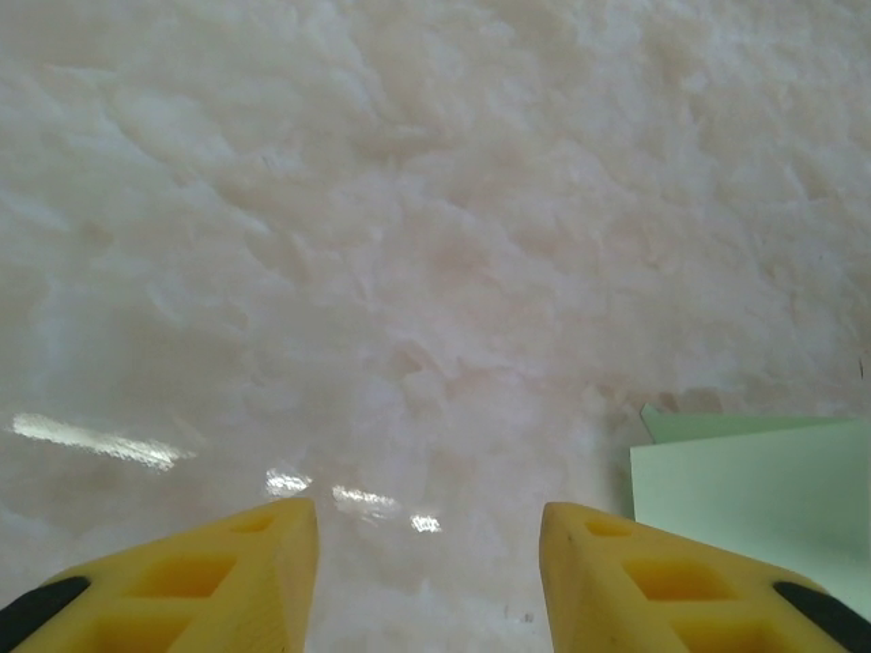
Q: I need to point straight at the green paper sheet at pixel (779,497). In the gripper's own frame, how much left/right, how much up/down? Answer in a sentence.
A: The gripper should go 12.6 cm to the right and 6.6 cm down.
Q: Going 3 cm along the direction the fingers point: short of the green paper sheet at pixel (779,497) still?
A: Yep
